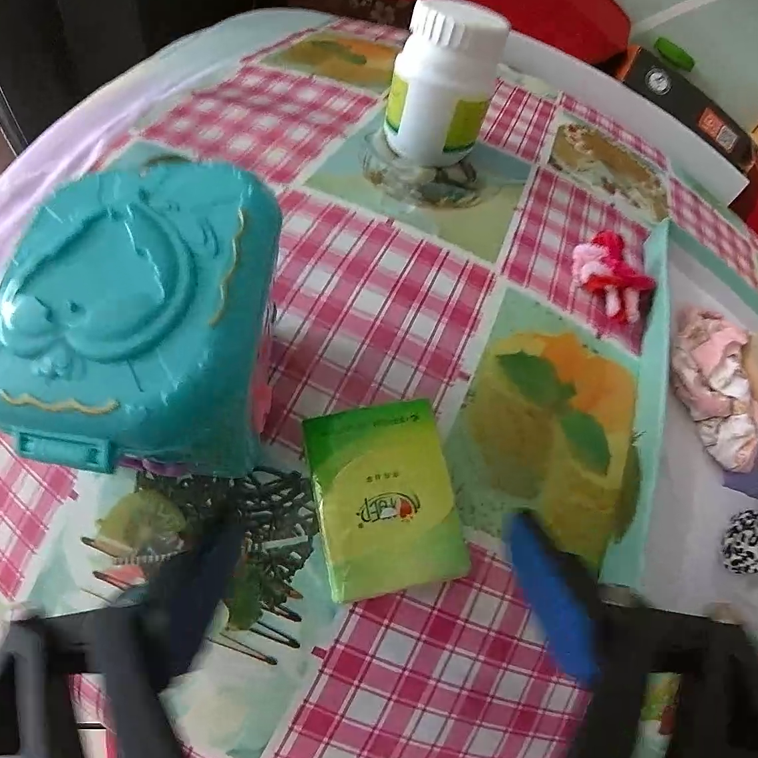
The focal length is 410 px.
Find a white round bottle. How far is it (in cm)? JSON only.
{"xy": [453, 80], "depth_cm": 15.8}
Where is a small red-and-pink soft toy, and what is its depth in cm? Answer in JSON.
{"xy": [601, 270], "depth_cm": 18.0}
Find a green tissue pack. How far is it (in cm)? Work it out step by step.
Pixel: (379, 469)
Edges: (364, 408), (403, 588)
Apparent size = sqrt((403 - 364)^2 + (588 - 408)^2) = 184 px
Actual size ≈ 6.2 cm
Distance = focal length * actual size / apparent size = 410 * 6.2 / 184 = 13.8 cm
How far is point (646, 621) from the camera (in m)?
0.06
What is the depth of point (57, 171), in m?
0.19
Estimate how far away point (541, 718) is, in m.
0.12
